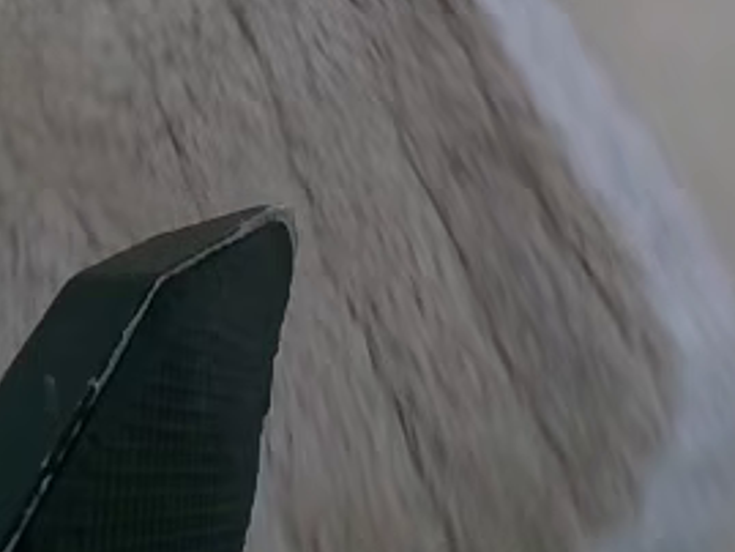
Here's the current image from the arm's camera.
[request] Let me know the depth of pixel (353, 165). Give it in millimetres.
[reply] Close to 122 mm.
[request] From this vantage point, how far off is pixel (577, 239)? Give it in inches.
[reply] 4.5 in or so.
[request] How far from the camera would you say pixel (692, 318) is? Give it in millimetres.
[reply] Somewhere near 108 mm.
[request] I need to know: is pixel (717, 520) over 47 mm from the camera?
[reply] Yes.
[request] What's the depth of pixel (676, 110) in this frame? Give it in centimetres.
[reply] Maybe 11.8 cm.
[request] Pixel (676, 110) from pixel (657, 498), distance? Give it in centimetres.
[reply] I'd say 4.4 cm.
